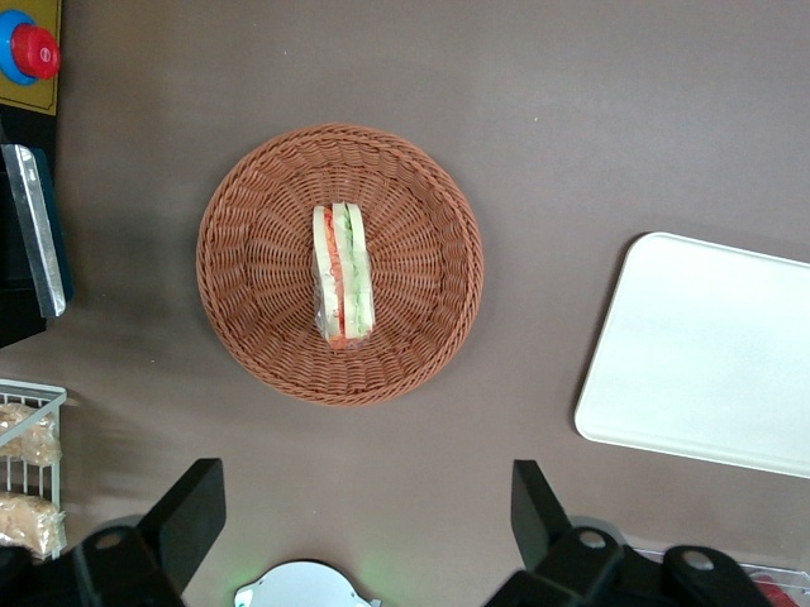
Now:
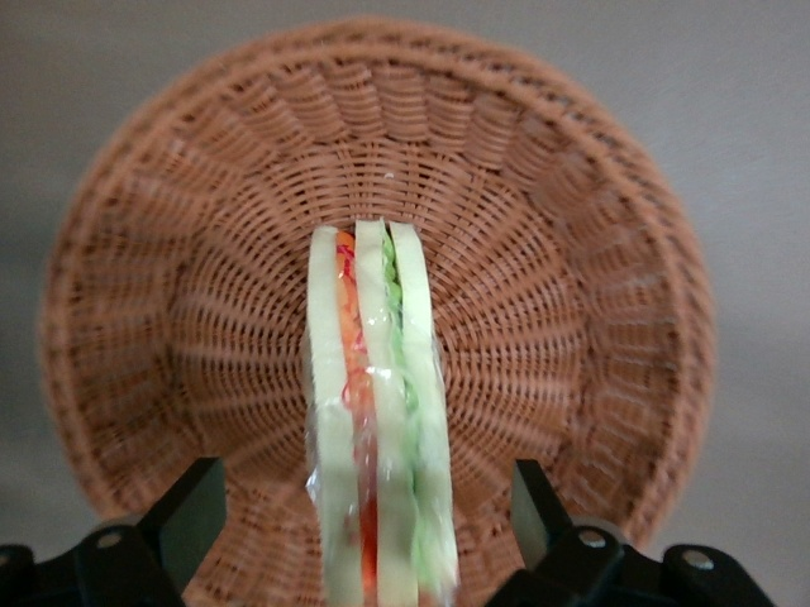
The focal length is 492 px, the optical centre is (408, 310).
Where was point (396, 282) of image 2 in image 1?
[350, 229]
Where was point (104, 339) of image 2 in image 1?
[221, 259]
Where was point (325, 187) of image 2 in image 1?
[318, 188]
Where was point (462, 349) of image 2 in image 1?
[382, 260]
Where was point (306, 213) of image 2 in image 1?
[309, 199]
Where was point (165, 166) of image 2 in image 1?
[250, 182]
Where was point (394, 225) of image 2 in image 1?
[349, 205]
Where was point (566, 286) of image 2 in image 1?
[429, 230]
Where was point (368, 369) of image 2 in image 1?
[339, 261]
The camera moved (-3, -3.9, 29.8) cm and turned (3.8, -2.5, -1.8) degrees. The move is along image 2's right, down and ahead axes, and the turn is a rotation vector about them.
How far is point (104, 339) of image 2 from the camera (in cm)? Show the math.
Match in image 1: (221, 259)
Lens distortion: small
With the camera's turn undone = (221, 259) rotated by (-3.8, 2.5, 1.8) degrees = (247, 287)
Parallax in x = 247 - 104 = 143 px
Pixels from centre = 247 - 408 = -161 px
Depth = (focal length × move right - pixels from centre × move ahead) / parallax = (492 × (-3) - (-161) × 29.8) / 143 = (-1476 - (-4797.8)) / 143 = 3321.8 / 143 = 23.2 cm
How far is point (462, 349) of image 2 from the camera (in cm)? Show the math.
Match in image 1: (382, 260)
Lens distortion: small
With the camera's turn undone = (382, 260) rotated by (-3.8, 2.5, 1.8) degrees = (405, 292)
Parallax in x = 405 - 462 = -57 px
Pixels from centre = 405 - 408 = -3 px
Depth = (focal length × move right - pixels from centre × move ahead) / parallax = (492 × (-3) - (-3) × 29.8) / (-57) = (-1476 - (-89.4)) / (-57) = -1386.6 / (-57) = 24.3 cm
